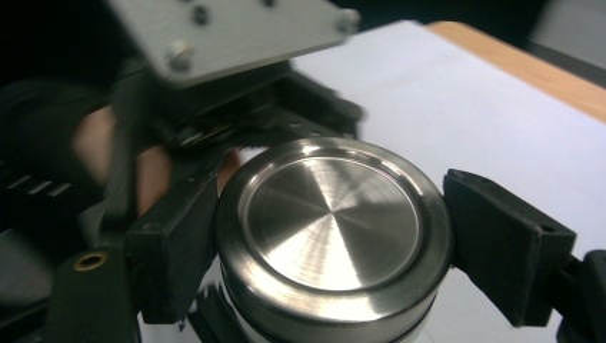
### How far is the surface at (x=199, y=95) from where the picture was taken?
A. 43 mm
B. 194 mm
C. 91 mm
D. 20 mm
C.

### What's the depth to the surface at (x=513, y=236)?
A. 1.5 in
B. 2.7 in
B.

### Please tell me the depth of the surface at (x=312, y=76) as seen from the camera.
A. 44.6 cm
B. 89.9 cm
A.

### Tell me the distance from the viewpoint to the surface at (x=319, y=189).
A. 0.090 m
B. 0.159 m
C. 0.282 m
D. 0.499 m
A.

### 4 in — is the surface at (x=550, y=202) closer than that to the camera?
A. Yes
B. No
B.

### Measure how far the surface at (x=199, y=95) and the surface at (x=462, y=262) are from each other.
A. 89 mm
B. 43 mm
A.

